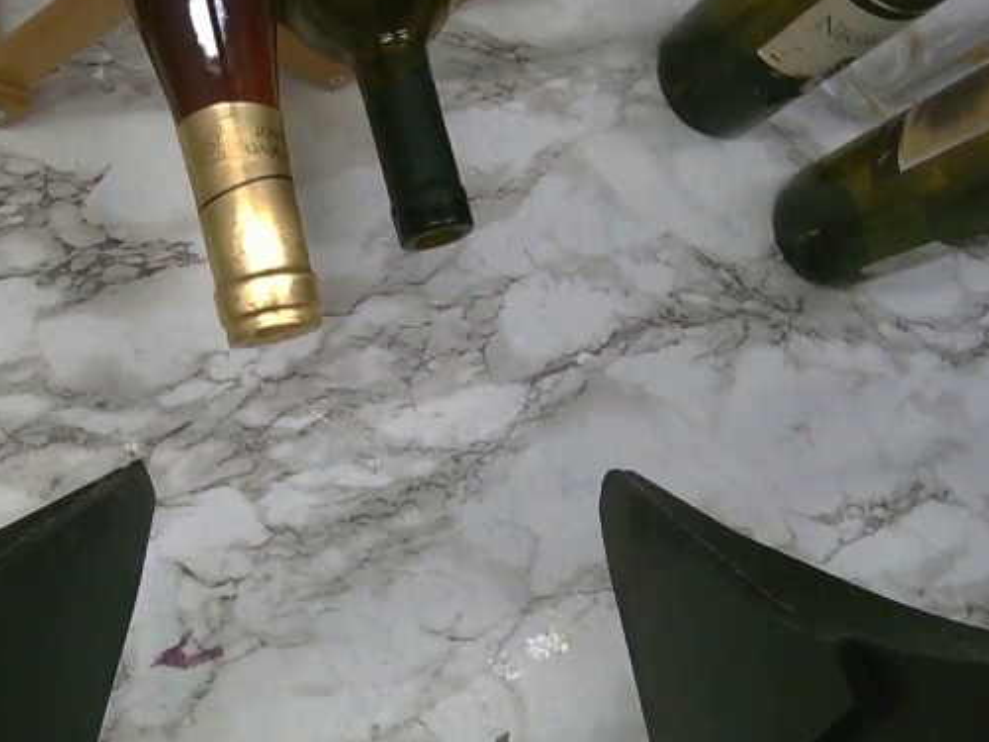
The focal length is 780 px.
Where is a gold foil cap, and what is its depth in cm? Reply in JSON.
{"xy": [234, 141], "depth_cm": 20.8}
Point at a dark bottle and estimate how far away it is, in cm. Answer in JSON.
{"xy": [932, 183], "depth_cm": 35.1}
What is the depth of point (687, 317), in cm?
41.6
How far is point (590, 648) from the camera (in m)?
0.37
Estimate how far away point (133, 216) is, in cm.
34.1
